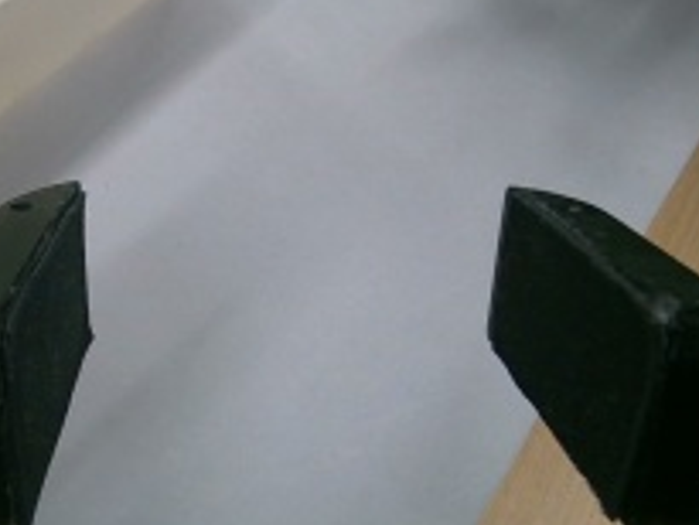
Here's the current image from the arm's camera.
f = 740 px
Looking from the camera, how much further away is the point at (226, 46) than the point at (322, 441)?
Just about 4 centimeters.

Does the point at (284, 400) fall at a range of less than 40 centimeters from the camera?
yes

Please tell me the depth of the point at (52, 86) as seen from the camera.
18 centimeters or so.

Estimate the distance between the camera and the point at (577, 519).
The point at (577, 519) sits about 20 centimeters away.

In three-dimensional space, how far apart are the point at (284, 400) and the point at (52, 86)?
~10 centimeters

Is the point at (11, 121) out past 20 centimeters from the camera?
no

